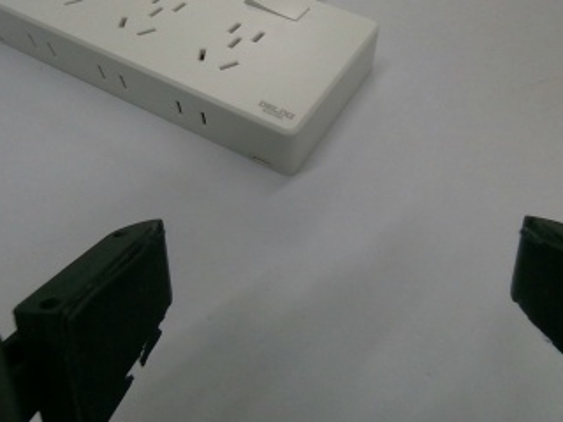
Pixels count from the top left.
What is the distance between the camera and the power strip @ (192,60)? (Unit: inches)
6.4 inches

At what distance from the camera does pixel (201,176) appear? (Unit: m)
0.159 metres

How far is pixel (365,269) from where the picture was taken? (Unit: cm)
13.7 centimetres

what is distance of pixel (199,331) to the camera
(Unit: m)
0.126 metres

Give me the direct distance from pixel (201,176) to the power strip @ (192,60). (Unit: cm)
4.9 centimetres

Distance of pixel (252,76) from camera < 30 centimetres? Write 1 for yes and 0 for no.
1

